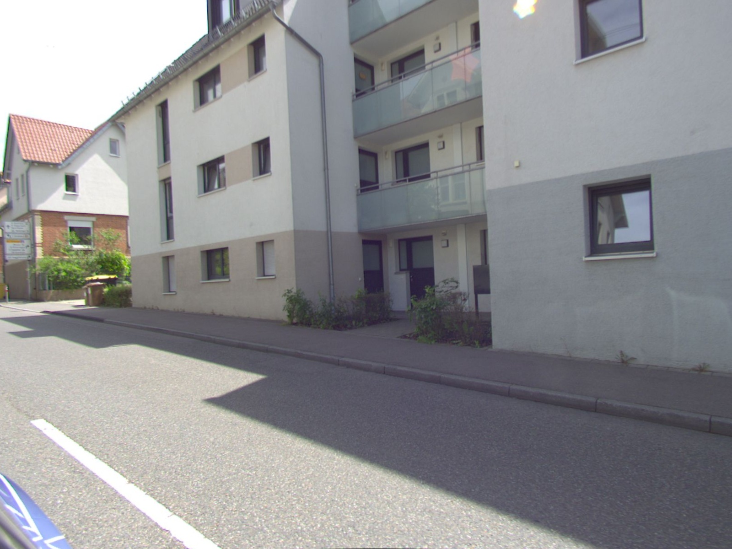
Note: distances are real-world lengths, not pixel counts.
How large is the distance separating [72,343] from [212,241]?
557cm

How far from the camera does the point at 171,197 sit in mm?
16905

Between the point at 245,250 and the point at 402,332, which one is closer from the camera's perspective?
the point at 402,332

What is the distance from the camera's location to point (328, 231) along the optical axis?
12938 mm

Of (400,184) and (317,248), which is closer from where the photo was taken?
(317,248)

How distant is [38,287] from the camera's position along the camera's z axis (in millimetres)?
27986

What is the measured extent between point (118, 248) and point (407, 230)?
75.4 ft

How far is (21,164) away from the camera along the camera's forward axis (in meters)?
29.3

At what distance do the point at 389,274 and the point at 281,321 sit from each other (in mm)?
4190

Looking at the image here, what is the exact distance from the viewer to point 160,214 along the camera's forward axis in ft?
58.3

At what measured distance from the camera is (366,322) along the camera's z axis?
11.2 m

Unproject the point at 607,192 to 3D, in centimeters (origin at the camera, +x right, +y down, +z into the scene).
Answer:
(382, -126, 709)

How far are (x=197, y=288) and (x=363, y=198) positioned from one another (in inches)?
261

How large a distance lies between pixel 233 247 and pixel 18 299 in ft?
75.7

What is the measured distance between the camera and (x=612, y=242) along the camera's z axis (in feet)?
21.8

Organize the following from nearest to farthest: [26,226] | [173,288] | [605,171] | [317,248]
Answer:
[605,171] < [317,248] < [173,288] < [26,226]

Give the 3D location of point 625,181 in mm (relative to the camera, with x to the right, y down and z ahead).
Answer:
(3785, -1317, 6527)

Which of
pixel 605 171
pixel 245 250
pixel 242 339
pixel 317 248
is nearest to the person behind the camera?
pixel 605 171

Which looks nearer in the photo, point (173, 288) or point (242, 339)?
point (242, 339)

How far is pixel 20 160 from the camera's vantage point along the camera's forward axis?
96.4 ft

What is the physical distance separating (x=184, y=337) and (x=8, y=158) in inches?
1129

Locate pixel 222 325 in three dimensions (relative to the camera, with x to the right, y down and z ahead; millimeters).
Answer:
(-3786, 1312, 12178)

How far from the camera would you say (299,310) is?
1152cm
